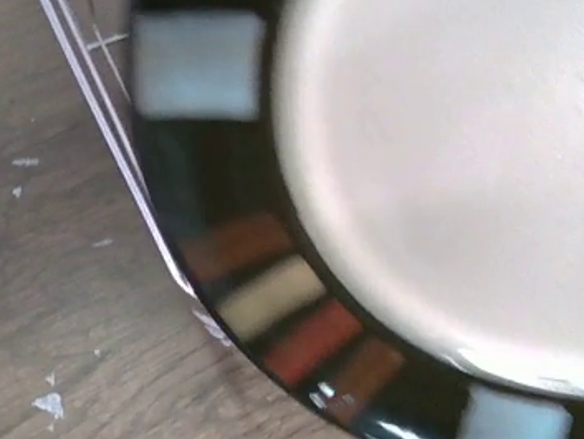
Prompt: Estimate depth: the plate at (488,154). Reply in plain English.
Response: Seen from the camera, the plate at (488,154) lies at a depth of 6.2 inches.

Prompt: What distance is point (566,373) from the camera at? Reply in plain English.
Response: Point (566,373) is at a depth of 7.2 inches.

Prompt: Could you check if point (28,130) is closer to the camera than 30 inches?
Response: Yes.

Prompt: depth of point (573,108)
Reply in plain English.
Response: The estimated depth of point (573,108) from the camera is 6.0 inches.

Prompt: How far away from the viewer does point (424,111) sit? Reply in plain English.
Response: The estimated depth of point (424,111) from the camera is 6.2 inches.

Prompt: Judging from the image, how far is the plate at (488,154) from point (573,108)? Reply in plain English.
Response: The distance of the plate at (488,154) from point (573,108) is about 0.8 inches.

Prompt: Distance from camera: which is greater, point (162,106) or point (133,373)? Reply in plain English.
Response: Comparing how far point (162,106) and point (133,373) are from the camera, the farther is point (133,373).

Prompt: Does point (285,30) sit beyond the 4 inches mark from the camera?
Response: Yes.

